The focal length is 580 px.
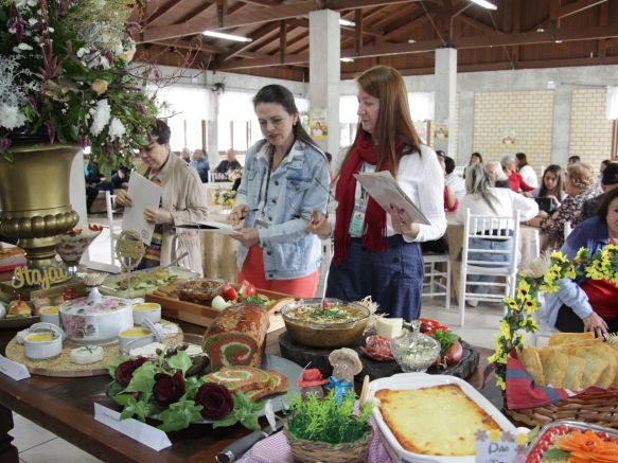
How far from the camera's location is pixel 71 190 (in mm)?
4156

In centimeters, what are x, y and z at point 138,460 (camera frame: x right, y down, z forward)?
(-29, 39, 100)

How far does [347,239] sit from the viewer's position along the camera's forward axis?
6.86 ft

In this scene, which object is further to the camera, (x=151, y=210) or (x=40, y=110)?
(x=151, y=210)

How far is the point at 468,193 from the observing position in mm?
4915

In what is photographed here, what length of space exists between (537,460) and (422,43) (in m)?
13.2

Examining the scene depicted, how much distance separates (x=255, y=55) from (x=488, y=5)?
7.07 m

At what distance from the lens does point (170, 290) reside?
1.83 meters

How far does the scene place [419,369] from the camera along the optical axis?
1241mm

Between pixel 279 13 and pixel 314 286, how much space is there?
8482 mm

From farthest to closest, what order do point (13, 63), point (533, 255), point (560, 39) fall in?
point (560, 39), point (533, 255), point (13, 63)

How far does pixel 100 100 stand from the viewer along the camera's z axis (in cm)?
175

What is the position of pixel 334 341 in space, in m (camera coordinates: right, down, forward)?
(0.06, 0.26, 1.38)

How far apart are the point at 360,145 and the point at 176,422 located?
129 cm

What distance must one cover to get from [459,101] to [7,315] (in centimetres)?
1505

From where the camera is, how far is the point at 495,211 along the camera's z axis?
481 cm

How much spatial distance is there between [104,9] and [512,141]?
14.3 metres

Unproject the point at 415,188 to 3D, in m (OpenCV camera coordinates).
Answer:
(0.36, -0.15, 1.99)

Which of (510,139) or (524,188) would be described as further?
(510,139)

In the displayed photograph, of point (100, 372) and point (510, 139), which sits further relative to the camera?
point (510, 139)

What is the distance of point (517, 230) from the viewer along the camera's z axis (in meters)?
4.45

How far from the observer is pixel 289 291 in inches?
90.2

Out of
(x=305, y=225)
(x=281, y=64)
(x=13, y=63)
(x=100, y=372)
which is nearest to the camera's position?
(x=100, y=372)
